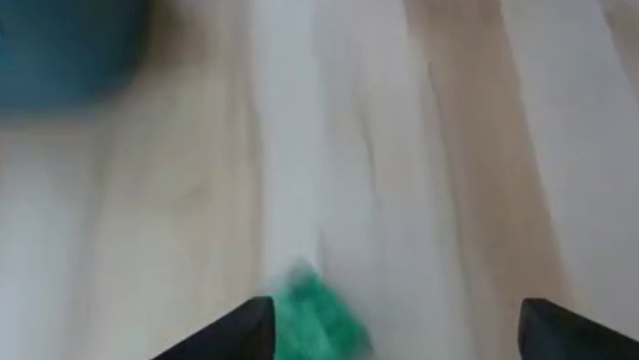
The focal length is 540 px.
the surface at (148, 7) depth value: 26.8 cm
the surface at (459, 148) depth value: 21.1 cm
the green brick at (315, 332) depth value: 16.5 cm
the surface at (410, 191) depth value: 20.4 cm
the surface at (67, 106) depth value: 24.6 cm
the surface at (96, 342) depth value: 19.1 cm
